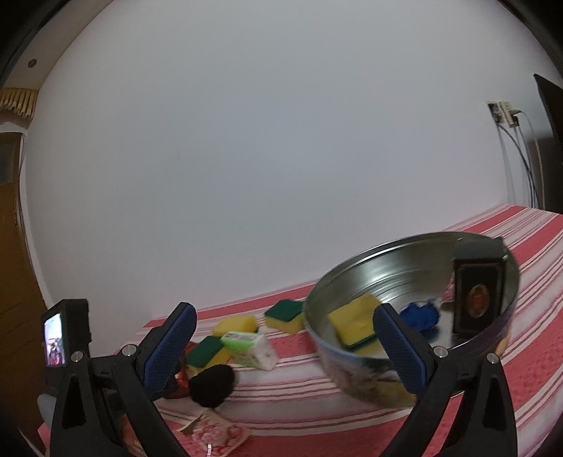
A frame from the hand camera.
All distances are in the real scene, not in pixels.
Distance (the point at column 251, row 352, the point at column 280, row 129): 40 cm.
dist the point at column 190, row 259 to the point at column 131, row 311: 36 cm.
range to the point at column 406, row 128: 37 cm.
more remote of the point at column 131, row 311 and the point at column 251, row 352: The point at column 131, row 311.
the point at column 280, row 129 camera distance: 41 cm.
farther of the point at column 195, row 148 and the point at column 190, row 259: The point at column 190, row 259.
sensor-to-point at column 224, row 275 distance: 51 cm.
